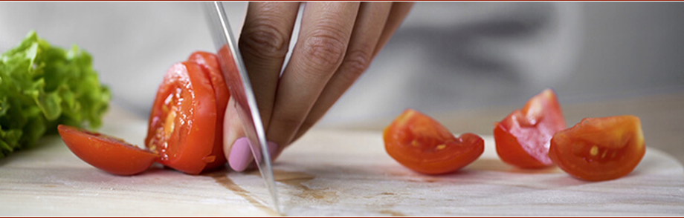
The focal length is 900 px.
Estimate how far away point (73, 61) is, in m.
0.533
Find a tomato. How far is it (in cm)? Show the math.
Position in the image: (221, 100)
Edge pixels: (209, 53), (222, 165)
Span in the image = √((222 − 209)² + (165 − 53)²) = 113 px
Physical span ≈ 5.5 cm
Distance = focal length × physical span ÷ span in the image = 900 × 5.5 ÷ 113 = 43.8 cm
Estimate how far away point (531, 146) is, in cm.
44.8
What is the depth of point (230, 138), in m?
0.410
